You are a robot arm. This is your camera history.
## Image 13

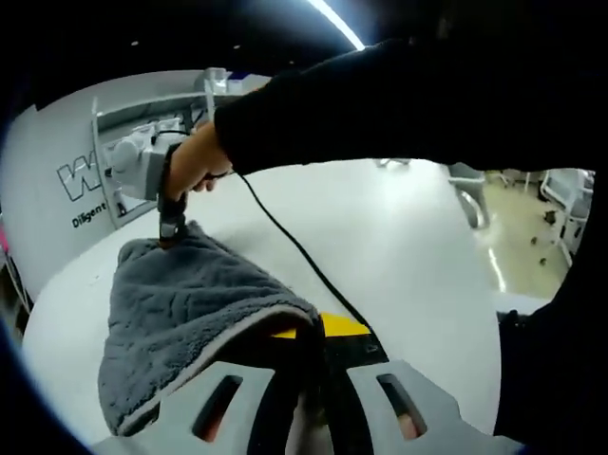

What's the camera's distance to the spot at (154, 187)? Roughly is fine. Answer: 0.18 meters
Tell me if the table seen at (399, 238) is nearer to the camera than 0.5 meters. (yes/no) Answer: yes
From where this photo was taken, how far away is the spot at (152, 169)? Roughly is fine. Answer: 0.16 meters
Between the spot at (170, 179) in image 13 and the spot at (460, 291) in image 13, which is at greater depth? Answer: the spot at (170, 179) in image 13
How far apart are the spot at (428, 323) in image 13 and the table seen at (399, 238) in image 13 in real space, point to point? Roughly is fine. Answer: 0.12 meters
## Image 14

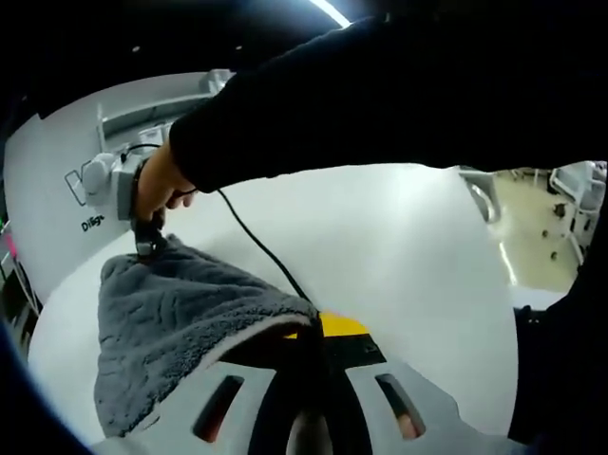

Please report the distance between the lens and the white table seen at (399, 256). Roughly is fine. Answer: 0.17 meters
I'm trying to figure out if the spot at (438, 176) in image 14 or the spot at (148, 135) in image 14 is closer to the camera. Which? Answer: the spot at (438, 176) in image 14
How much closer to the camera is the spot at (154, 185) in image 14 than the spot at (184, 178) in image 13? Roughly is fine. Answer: 0.04 meters
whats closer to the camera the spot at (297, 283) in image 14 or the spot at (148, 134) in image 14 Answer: the spot at (297, 283) in image 14
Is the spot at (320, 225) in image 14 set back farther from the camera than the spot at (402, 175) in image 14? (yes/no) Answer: no
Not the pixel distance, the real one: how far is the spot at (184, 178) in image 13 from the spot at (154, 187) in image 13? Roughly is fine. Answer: 0.04 meters
